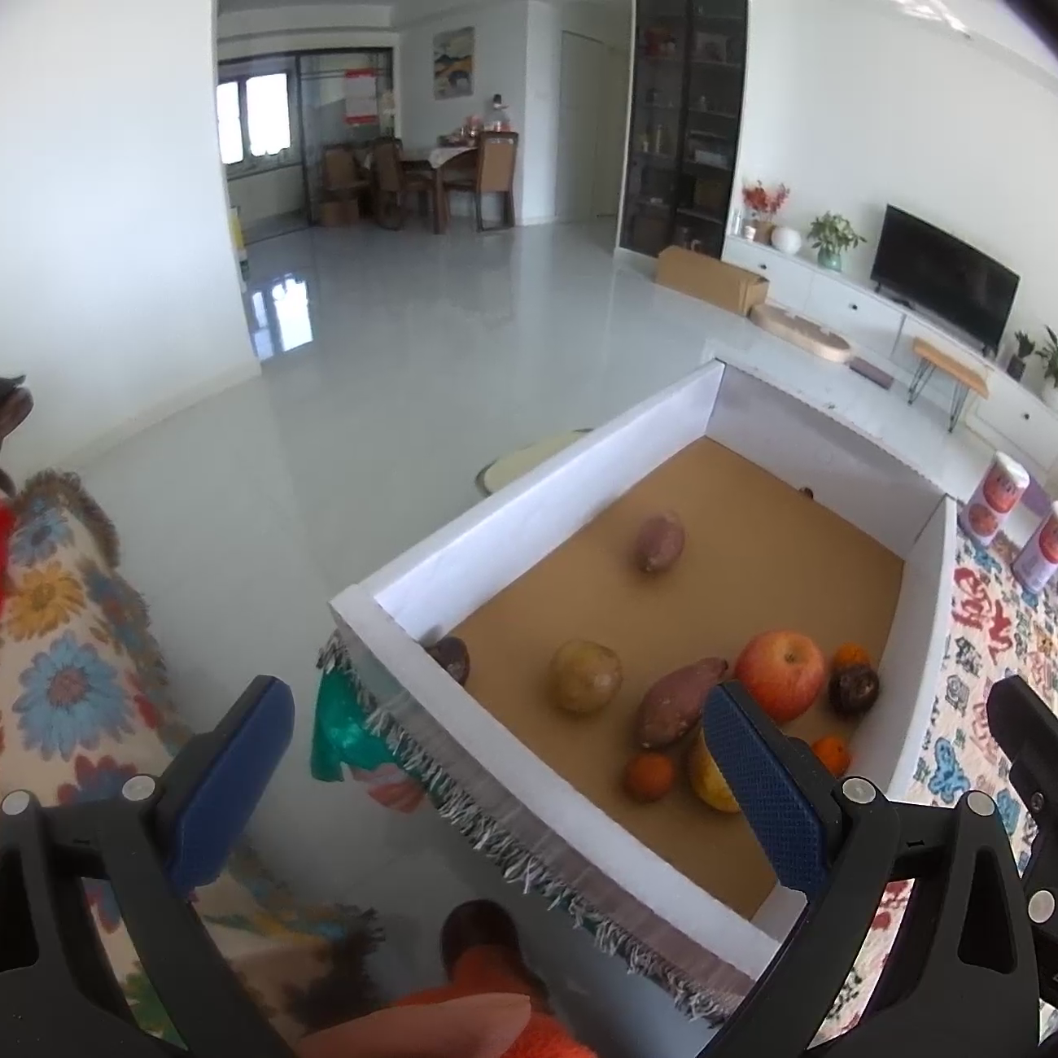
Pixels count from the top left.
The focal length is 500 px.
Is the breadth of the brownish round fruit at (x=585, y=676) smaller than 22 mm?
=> no
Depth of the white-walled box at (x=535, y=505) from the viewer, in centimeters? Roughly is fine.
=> 35 cm
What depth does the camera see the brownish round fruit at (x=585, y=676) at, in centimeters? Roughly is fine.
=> 30 cm
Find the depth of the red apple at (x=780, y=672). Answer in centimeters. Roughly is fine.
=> 28 cm
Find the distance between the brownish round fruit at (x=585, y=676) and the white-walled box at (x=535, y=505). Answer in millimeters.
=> 121 mm
